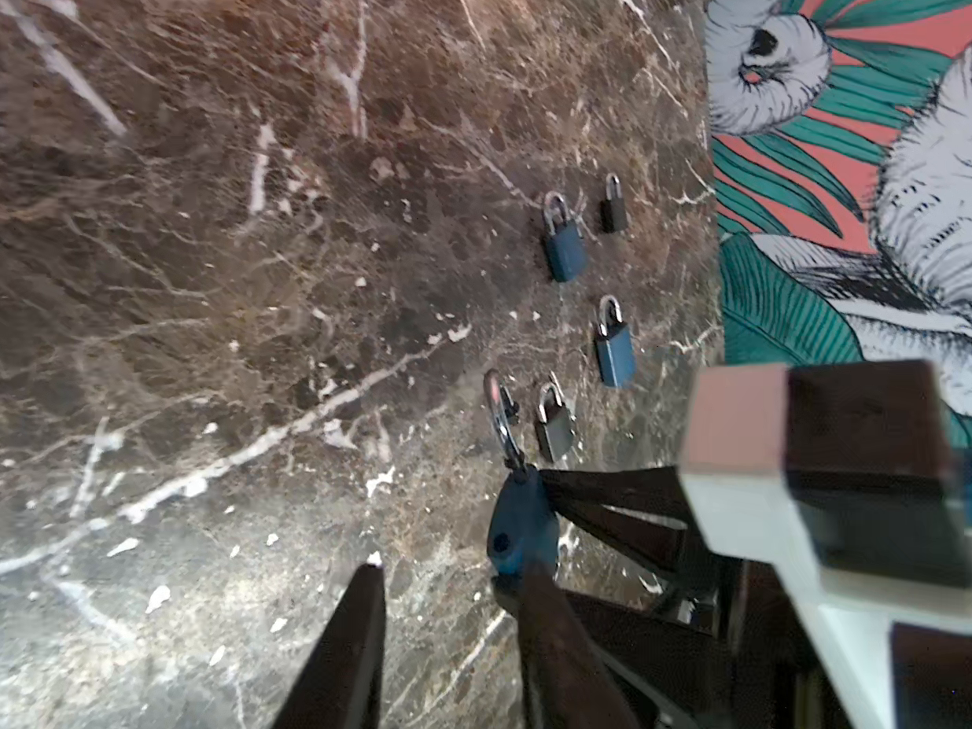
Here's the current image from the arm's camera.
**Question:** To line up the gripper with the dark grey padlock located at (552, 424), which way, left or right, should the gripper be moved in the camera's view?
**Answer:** Right.

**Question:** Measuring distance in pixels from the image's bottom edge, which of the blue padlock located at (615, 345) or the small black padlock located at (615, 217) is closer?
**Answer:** The blue padlock.

